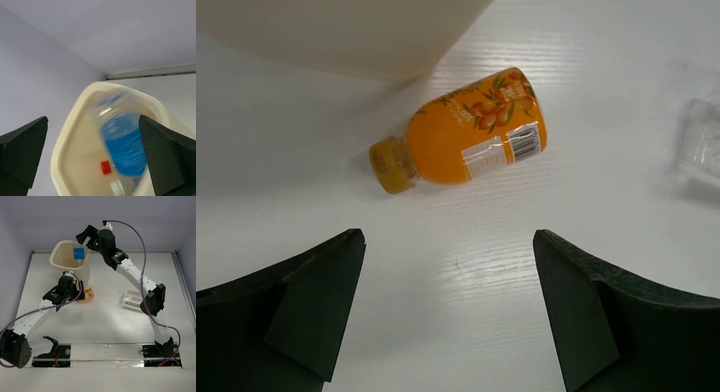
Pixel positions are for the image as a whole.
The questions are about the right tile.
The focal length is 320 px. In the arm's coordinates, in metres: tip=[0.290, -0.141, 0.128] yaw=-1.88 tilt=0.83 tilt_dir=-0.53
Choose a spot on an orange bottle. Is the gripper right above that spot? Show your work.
Orange bottle: at (471, 134)
Where the gripper would land: (421, 209)
Gap right in the picture: about 0.024 m
Gap up in the picture: about 0.052 m
Picture right, in the arm's axes = (cos(yaw), sin(yaw)) = (cos(-1.88), sin(-1.88)) = (-0.304, -0.953)
Picture up, in the arm's axes = (-sin(yaw), cos(yaw)) = (0.953, -0.304)
Move = gap right * picture right + gap up * picture up = 0.024 * (-0.304, -0.953) + 0.052 * (0.953, -0.304) = (0.042, -0.039) m
Target = tip + move = (0.290, -0.141) + (0.042, -0.039) = (0.332, -0.180) m
Distance to move = sqrt(0.042^2 + (-0.039)^2) = 0.057 m
Lined up (within 0.02 m)? 0.057 >= 0.02, so no
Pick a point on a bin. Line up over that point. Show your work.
Bin: at (344, 33)
Where the gripper would land: (421, 209)
Gap right in the picture: about -0.053 m
Gap up in the picture: about 0.127 m
Picture right, in the arm's axes = (cos(yaw), sin(yaw)) = (cos(-1.88), sin(-1.88)) = (-0.304, -0.953)
Picture up, in the arm's axes = (-sin(yaw), cos(yaw)) = (0.953, -0.304)
Move = gap right * picture right + gap up * picture up = -0.053 * (-0.304, -0.953) + 0.127 * (0.953, -0.304) = (0.137, 0.012) m
Target = tip + move = (0.290, -0.141) + (0.137, 0.012) = (0.427, -0.129) m
Distance to move = sqrt(0.137^2 + 0.012^2) = 0.138 m
Lined up before moving (within 0.02 m)? 0.138 >= 0.02, so no
